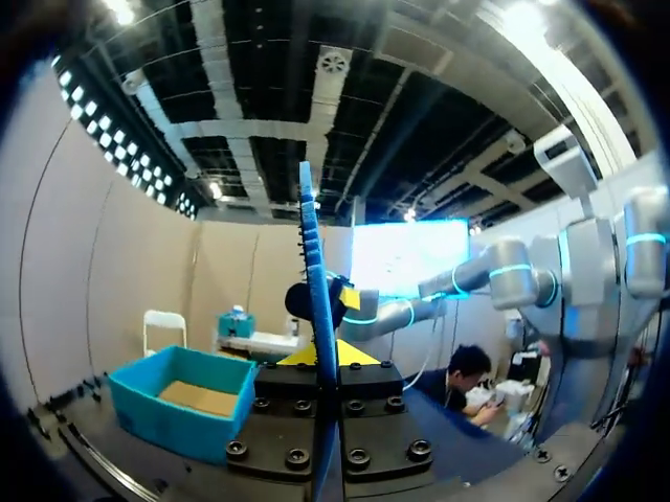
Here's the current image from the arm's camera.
Quick one: depth of the point at (328, 230)? Tell me briefly.
The distance from the camera to the point at (328, 230) is 2.38 m.
Quick one: depth of the point at (363, 167)? Tell me briefly.
The distance from the camera to the point at (363, 167) is 5.69 m.
Quick one: depth of the point at (431, 80)? Tell me briefly.
The distance from the camera to the point at (431, 80) is 2.97 m.
Quick one: depth of the point at (460, 111)? Tell me briefly.
The distance from the camera to the point at (460, 111) is 3.47 m.
Quick one: depth of the point at (246, 204)? Tell me briefly.
The distance from the camera to the point at (246, 204) is 7.03 m.
